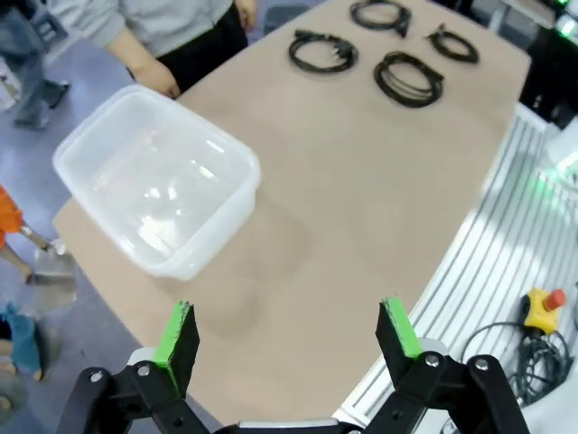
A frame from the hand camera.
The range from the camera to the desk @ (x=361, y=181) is 0.535 m.
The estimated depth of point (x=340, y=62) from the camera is 0.666 m.
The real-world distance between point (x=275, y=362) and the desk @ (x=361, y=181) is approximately 0.316 m.
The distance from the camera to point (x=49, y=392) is 1.155 m.
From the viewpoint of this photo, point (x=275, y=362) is 0.421 m away.
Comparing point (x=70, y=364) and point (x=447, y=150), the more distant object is point (x=70, y=364).
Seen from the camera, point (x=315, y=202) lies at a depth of 0.521 m.
